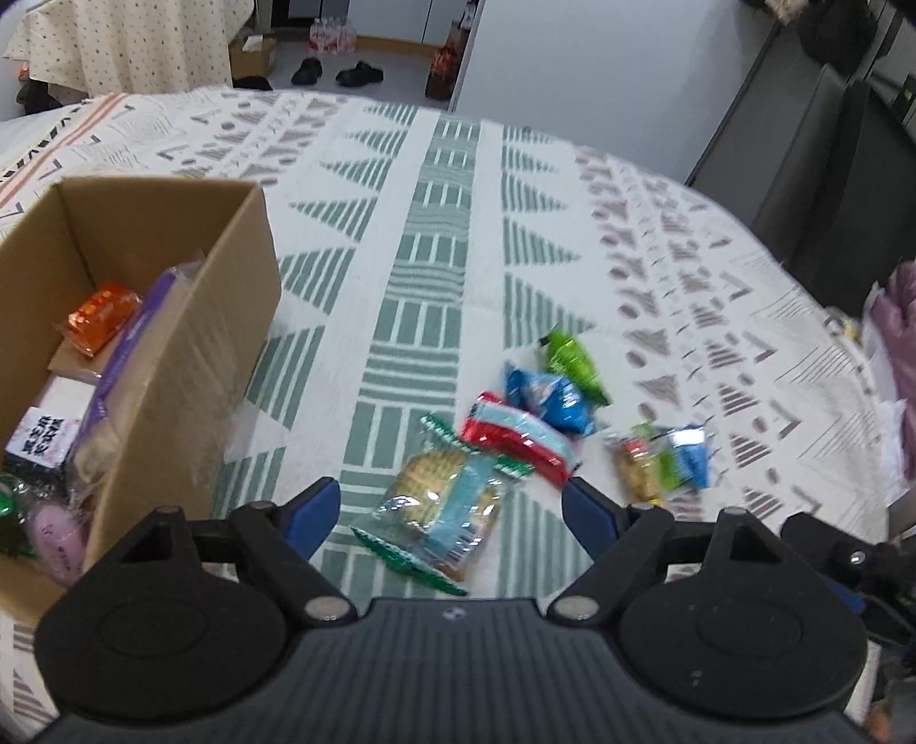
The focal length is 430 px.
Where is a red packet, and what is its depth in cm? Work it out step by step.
Location: (518, 438)
Edges: (470, 413), (574, 466)
Span in the image = sqrt((574 - 470)**2 + (466 - 413)**2) = 117 px
Actual span ~ 6.4 cm
Depth = focal length * actual span / span in the image = 430 * 6.4 / 117 = 23.5 cm
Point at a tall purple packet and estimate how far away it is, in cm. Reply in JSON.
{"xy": [119, 364], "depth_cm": 13.8}
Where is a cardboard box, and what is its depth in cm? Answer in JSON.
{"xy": [189, 366], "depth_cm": 13.1}
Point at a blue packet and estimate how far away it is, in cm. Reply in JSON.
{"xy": [550, 400], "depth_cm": 22.6}
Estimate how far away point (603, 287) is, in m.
0.33
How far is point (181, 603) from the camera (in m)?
0.05
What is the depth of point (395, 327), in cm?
26.5
